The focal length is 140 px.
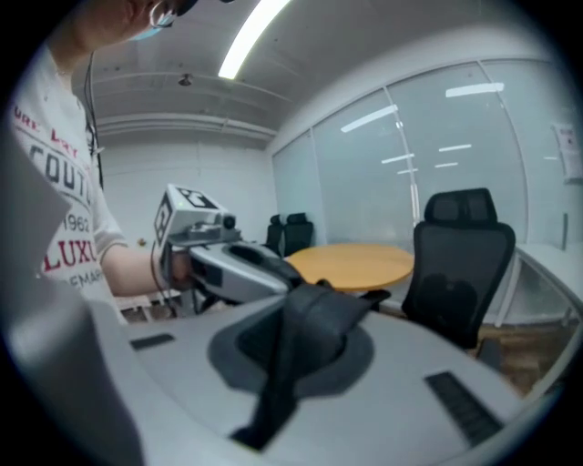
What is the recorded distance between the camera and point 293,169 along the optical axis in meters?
2.091

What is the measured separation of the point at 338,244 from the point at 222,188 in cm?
203.0

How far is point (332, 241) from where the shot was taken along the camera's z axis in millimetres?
1710

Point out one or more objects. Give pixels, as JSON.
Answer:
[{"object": "wider black strap", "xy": [305, 350]}]

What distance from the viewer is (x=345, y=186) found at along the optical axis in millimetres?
1470

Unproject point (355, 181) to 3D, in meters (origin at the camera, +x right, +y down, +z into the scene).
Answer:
(0.672, -0.525, 1.367)

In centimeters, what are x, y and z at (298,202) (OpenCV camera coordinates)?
(7.6, -43.2, 211.7)

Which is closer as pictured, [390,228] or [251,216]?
[390,228]

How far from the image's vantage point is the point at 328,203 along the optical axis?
1.686 m

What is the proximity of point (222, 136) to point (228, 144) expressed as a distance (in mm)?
190

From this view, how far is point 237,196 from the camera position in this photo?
90.22 inches

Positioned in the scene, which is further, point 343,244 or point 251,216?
point 251,216

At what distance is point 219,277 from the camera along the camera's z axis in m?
0.113

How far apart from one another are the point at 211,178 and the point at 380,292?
261.3 centimetres

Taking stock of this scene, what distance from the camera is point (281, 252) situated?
230.1 cm

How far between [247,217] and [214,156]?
1.255 m

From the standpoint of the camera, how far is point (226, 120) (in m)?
1.622

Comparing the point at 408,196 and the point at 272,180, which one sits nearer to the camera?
the point at 408,196
